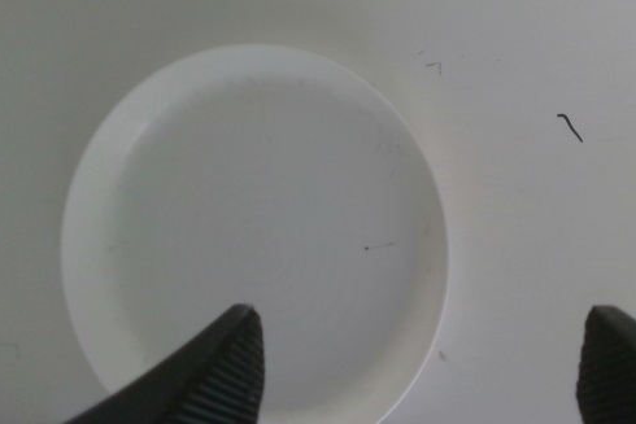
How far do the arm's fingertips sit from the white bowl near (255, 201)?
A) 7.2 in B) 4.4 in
A
